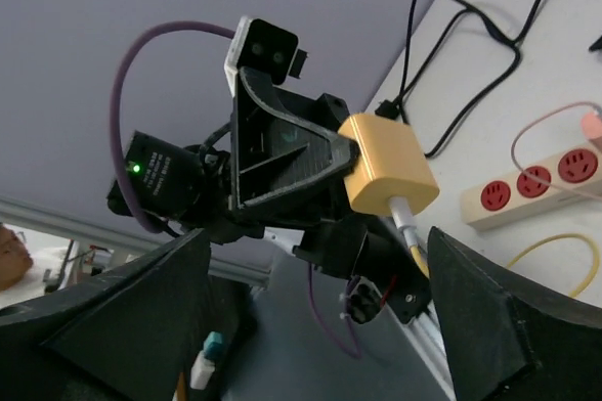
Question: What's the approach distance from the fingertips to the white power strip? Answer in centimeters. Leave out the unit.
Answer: 19.3

